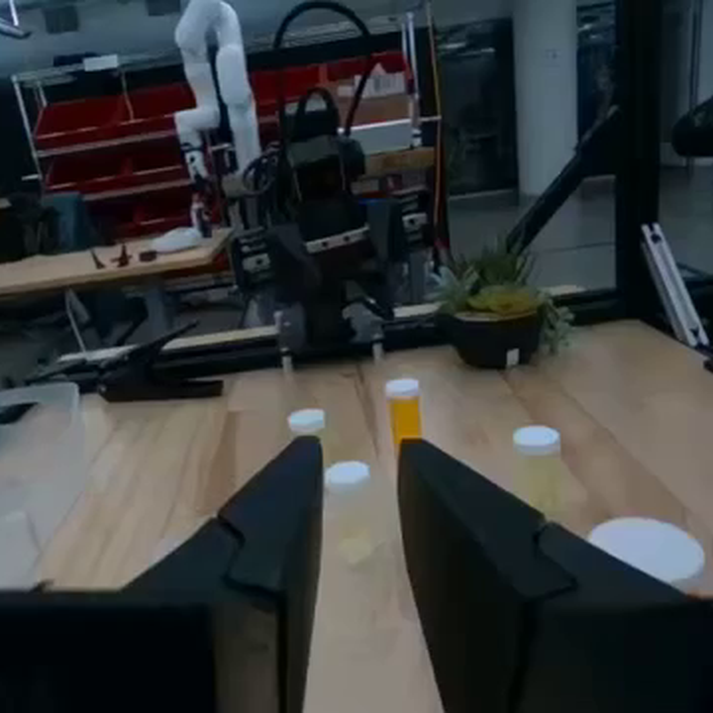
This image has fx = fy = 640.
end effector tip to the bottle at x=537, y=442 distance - 0.308 m
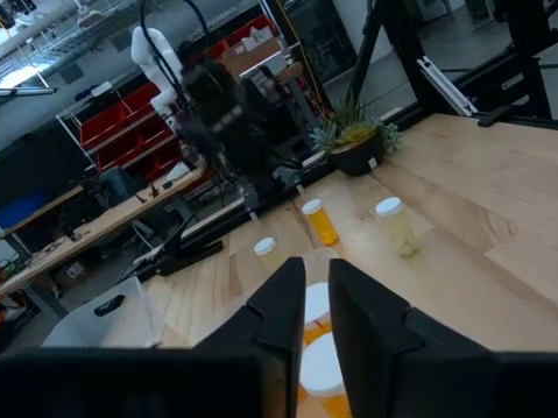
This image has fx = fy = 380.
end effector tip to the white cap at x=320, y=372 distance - 0.140 m
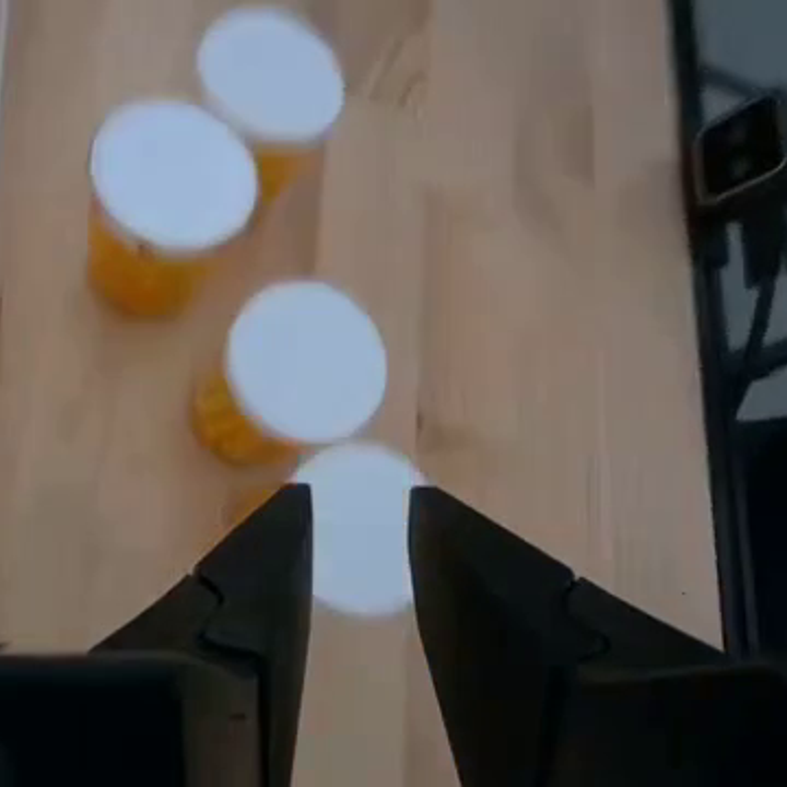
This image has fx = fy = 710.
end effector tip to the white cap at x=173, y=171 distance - 0.122 m
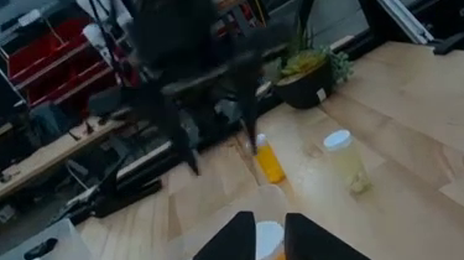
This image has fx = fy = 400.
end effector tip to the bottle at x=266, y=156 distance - 0.382 m
